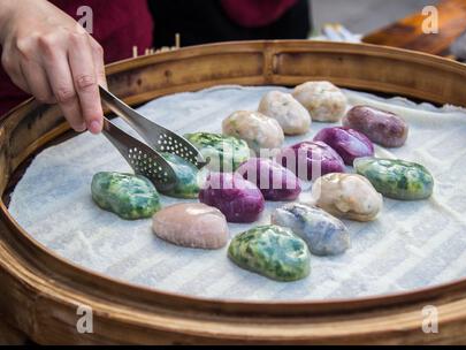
Measured along its longest side, the rice cake with green swirl at pixel [396, 177] is about 7.4 centimetres.
The distance between the lens and the purple dumpling at pixel [311, 159] is 102.7 centimetres.
End to end, the mottled green dumpling at pixel [270, 252] spans about 6.3 centimetres.
The span of the metal tongs at pixel [153, 146] from edge to edge is 4.4 centimetres.
The mottled green dumpling at pixel [270, 252] measures 4.0 centimetres across.
In camera coordinates, the rice cake with green swirl at pixel [396, 177] has a depth of 99.6 centimetres.
Of the two, the steamed dumpling at pixel [254, 130] and the mottled green dumpling at pixel [270, 252], the one nearest the camera is the mottled green dumpling.
